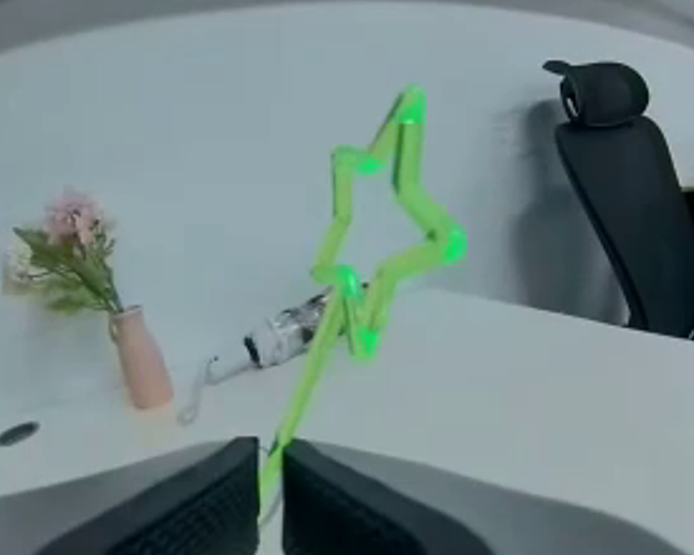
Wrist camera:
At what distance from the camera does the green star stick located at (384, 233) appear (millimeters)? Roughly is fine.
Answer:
710mm
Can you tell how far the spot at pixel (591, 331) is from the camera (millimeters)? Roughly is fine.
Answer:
416mm
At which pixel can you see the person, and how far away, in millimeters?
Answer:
can't see any person
